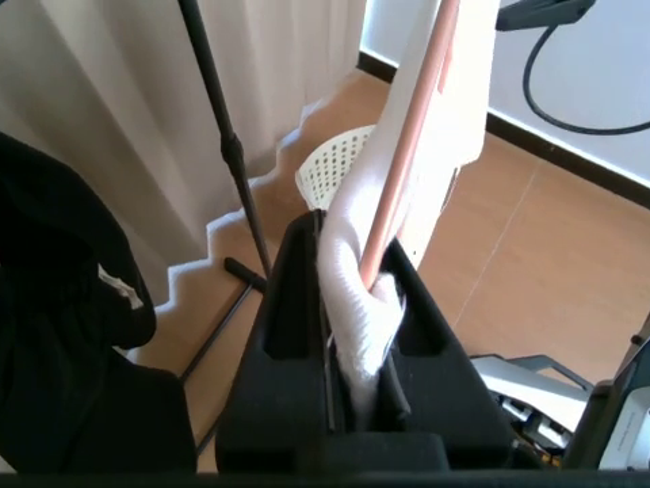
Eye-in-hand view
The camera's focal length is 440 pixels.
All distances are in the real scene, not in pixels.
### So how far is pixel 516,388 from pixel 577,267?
0.60 m

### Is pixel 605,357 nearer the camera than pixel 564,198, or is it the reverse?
Pixel 605,357

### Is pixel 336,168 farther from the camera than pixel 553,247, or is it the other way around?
Pixel 553,247

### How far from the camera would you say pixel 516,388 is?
1.05 m

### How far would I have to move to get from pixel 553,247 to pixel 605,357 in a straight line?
0.37 m

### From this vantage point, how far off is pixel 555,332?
1.37 m

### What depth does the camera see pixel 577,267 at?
1.45 m

